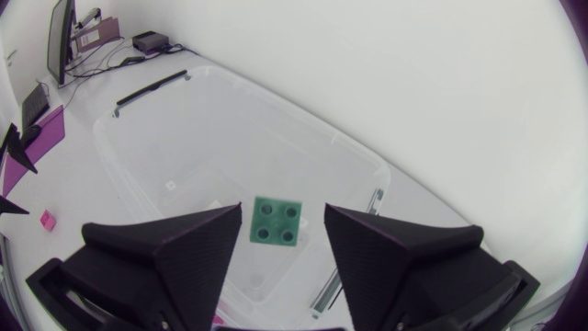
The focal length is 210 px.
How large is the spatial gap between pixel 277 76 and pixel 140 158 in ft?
1.333

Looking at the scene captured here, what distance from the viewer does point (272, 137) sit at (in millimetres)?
448

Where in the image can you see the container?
[185, 138]

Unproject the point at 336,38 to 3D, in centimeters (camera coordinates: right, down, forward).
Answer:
(11.2, -25.6, 39.8)

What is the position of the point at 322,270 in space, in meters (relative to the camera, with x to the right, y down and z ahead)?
(0.056, 0.173, 0.275)

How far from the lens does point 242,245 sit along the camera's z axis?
0.282 m

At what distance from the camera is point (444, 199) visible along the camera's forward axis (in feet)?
1.369

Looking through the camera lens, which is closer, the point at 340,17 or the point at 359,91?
the point at 340,17

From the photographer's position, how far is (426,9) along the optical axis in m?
0.248

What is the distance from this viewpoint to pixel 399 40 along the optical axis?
0.322m

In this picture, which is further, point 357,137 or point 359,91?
point 357,137

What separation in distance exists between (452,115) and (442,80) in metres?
0.077

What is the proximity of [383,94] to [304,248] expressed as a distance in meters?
0.349

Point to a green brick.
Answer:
[277,223]

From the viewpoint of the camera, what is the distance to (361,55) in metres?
0.389

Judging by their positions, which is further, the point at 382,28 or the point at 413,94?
the point at 413,94

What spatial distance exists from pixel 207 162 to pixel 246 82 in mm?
327

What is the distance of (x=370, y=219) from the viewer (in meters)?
0.081

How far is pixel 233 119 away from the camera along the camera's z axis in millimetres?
334
